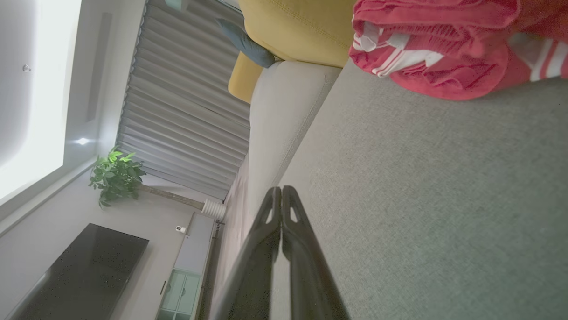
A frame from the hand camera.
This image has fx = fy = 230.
1. I want to know how far point <32, 287> is from point <191, 62>. (in feet)
11
2. Could you check if point <107, 172> is closer to the camera than 4 ft? (Y/N)
N.
3. From point <107, 172>, how far is point <487, 23>, in feet?
13
